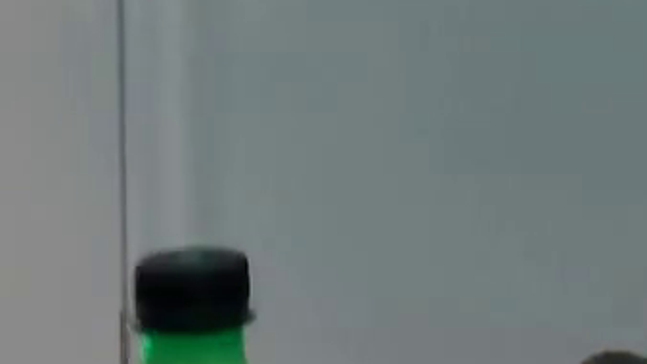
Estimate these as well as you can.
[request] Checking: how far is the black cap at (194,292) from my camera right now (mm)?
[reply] 294 mm
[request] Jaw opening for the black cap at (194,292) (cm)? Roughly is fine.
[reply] 3 cm
